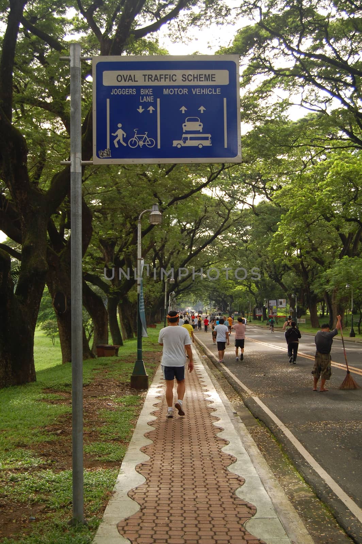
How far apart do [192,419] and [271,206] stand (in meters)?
40.6

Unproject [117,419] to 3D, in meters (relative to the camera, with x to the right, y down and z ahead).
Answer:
(-1.08, 2.50, 9.31)

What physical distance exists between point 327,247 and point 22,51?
36.5 meters

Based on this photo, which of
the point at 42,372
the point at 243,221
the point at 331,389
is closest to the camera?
the point at 331,389

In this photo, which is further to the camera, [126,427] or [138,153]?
[126,427]

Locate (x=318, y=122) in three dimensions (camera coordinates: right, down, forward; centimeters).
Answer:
(530, -576, 2119)

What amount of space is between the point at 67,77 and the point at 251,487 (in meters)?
13.3

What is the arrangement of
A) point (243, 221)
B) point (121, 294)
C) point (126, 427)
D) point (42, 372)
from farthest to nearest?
point (243, 221) > point (121, 294) > point (42, 372) > point (126, 427)

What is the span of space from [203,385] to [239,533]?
980 cm

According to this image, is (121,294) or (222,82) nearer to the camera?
(222,82)

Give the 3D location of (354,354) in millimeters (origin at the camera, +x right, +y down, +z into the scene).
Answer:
(7449, 3553, 23516)

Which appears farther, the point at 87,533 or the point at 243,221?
the point at 243,221

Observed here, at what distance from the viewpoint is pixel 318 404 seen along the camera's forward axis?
11.4 metres

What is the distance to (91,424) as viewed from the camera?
8.86m

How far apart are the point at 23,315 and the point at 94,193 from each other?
780cm

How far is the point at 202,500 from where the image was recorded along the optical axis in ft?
17.5

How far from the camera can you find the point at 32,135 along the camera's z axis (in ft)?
51.5

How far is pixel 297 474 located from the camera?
669 centimetres

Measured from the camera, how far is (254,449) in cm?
780

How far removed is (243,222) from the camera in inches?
2030

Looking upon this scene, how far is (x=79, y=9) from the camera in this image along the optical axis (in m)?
16.4

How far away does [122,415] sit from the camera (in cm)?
963

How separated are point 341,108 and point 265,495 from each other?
17.7m
